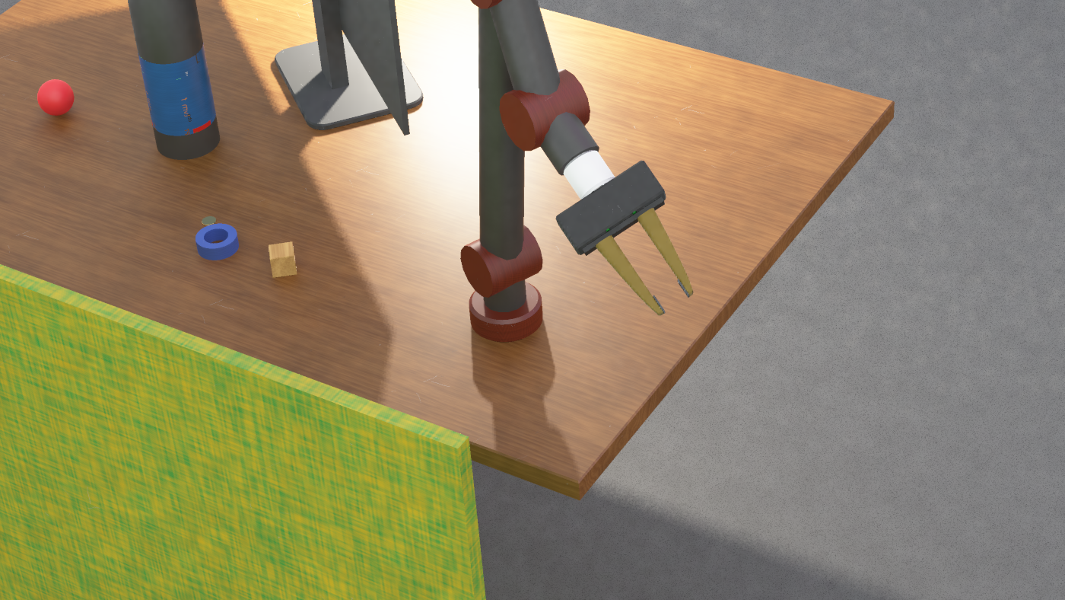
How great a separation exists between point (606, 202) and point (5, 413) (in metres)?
0.779

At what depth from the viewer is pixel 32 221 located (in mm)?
2975

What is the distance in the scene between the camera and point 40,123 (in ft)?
10.370

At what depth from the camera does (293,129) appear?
10.208ft

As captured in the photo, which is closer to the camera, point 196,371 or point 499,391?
point 196,371

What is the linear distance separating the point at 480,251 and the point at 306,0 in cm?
87.8

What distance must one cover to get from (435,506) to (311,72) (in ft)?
3.559

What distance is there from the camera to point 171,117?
3025 mm

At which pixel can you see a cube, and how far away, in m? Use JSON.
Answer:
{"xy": [282, 260], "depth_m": 2.832}

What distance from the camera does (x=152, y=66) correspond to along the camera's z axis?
298.0 cm

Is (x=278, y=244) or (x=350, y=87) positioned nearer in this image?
(x=278, y=244)

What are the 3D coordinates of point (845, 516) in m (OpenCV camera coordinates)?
(0.494, 0.342, 3.529)

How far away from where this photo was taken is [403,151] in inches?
120.12

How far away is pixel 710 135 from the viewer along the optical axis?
3.038 meters

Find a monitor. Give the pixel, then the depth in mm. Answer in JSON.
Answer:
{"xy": [339, 73], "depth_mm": 3155}

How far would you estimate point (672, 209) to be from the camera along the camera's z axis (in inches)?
114.60

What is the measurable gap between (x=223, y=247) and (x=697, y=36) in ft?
6.549

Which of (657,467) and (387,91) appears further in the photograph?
(657,467)

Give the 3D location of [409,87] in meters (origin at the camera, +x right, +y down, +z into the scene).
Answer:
(-0.174, -0.299, 3.157)
